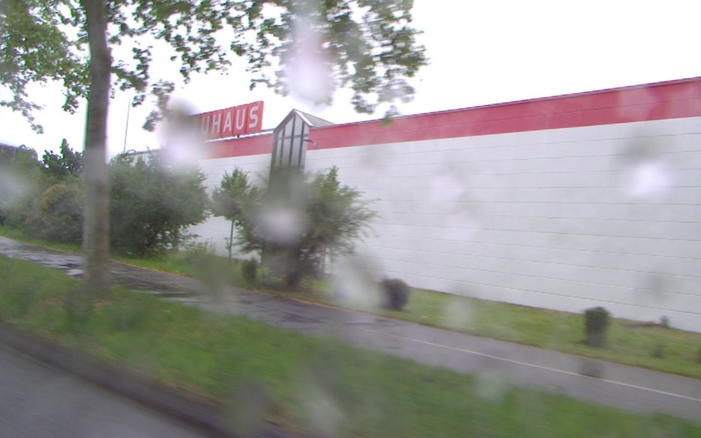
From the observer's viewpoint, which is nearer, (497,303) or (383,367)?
(383,367)

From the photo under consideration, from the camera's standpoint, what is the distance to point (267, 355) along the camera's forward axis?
7.58 meters

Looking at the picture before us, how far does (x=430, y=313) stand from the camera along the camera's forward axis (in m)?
15.8

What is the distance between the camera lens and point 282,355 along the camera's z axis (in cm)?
764

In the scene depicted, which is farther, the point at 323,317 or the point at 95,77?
the point at 323,317

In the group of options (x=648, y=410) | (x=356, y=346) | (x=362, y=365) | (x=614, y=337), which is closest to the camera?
(x=648, y=410)

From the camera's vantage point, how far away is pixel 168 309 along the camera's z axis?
35.5 ft

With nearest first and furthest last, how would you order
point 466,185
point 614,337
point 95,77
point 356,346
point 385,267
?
point 356,346 < point 95,77 < point 614,337 < point 466,185 < point 385,267

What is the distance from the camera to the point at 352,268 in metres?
33.5

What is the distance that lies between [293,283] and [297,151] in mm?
26821

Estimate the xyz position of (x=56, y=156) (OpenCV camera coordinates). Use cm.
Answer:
(-3264, -647, 6969)

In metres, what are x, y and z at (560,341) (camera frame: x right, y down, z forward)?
(4.75, 2.66, 12.24)

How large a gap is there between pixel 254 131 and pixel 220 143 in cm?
502

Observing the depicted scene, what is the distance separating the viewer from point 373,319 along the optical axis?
1352cm

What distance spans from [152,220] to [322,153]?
14.5 meters

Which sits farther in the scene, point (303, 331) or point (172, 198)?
point (172, 198)

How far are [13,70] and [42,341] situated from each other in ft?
52.7

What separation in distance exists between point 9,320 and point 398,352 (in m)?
5.60

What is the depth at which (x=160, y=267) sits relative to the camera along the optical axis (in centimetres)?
2089

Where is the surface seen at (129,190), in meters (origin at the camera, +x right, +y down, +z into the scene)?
(-8.34, -0.99, 23.20)

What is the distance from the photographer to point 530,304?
78.5 ft

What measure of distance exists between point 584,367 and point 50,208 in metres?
29.8

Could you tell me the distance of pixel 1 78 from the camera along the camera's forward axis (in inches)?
802
